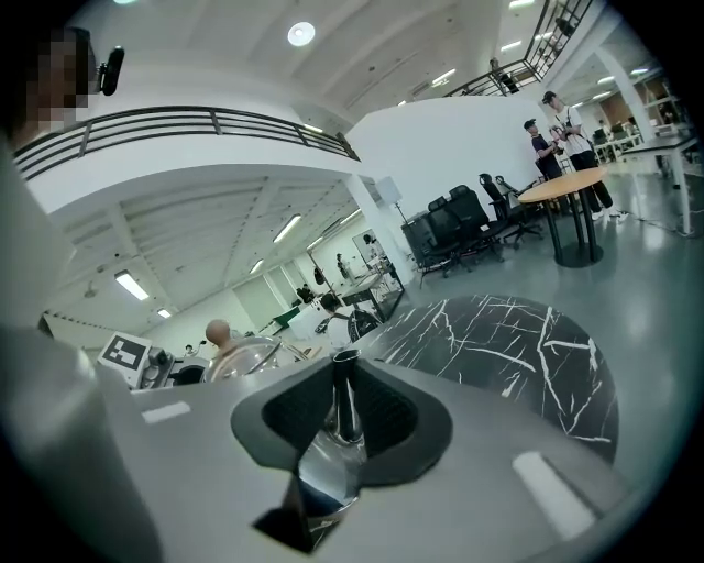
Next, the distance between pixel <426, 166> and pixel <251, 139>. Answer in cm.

approx. 315.0 centimeters

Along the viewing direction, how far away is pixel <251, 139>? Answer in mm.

approx. 1540 millimeters

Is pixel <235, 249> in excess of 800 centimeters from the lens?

no

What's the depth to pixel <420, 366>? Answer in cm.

approx. 39.7 centimeters

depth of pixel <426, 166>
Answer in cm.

approx. 287.6 centimeters

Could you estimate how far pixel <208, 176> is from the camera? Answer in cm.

approx. 118.9 centimeters

